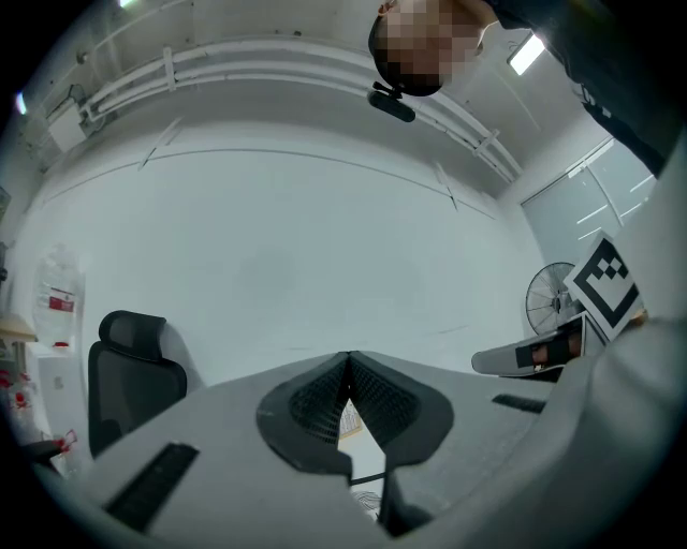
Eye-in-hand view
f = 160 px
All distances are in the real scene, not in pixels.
point x=376, y=403–point x=362, y=216 distance	876mm
point x=376, y=403 distance to camera	73mm
point x=349, y=294 camera distance	701mm
distance camera to point x=269, y=314	586mm
